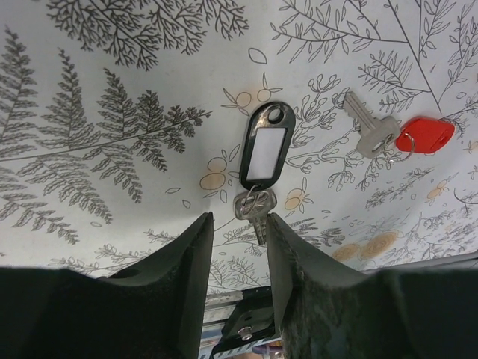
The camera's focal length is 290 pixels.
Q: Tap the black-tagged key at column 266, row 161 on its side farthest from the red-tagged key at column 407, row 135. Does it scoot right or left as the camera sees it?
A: Right.
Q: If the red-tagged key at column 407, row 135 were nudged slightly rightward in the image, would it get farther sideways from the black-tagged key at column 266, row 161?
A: Yes.
